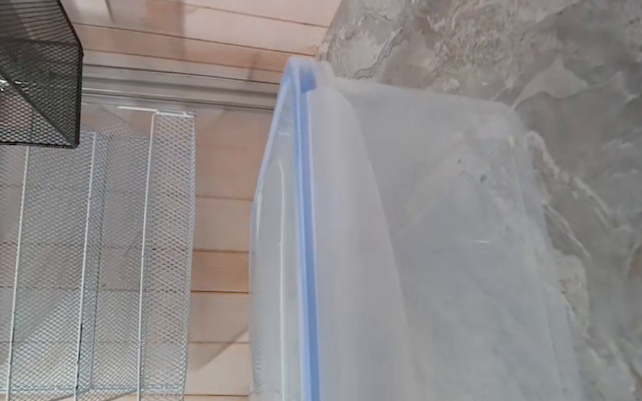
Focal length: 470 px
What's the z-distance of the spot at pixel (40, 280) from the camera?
Maybe 21 inches.

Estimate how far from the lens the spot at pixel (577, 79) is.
Looks like 6 inches.

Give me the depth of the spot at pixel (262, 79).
Somewhere near 26 inches.

